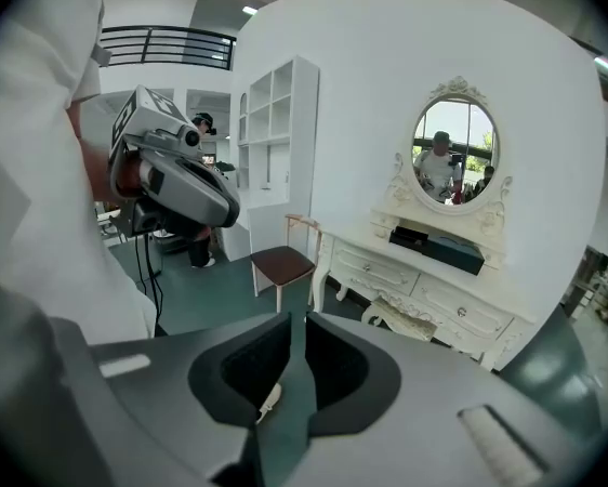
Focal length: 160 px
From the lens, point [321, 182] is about 142.8 centimeters away.
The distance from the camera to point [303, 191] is 146.2 centimeters.
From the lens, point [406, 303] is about 64.7 centimeters away.
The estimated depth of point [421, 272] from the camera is 58.9 centimeters.
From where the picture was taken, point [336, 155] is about 122.7 centimeters away.
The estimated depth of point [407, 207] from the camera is 91.1 centimeters.
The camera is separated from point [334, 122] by 114.2 centimeters.
